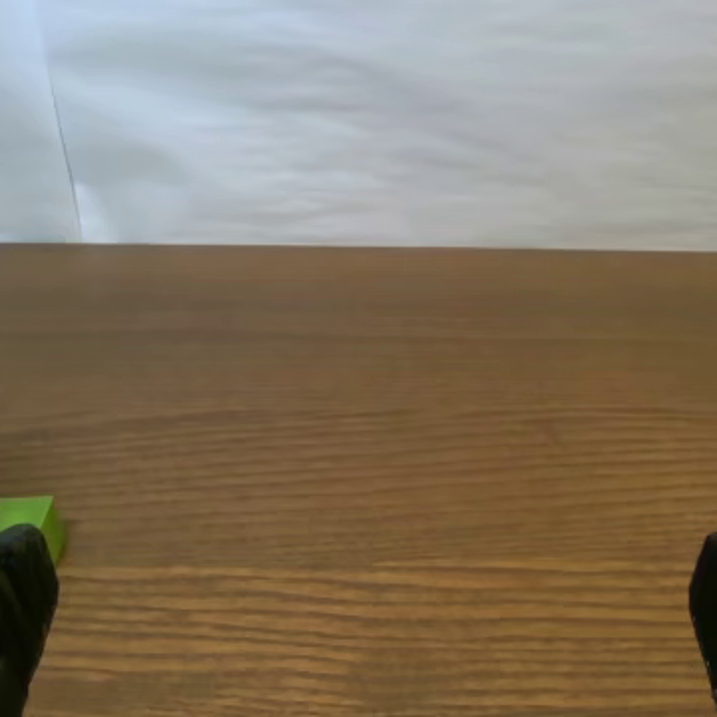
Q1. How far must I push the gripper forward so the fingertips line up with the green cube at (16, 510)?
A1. 15.9 centimeters.

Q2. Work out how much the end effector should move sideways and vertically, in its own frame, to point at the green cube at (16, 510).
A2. 16.9 centimeters left, 13.1 centimeters down.

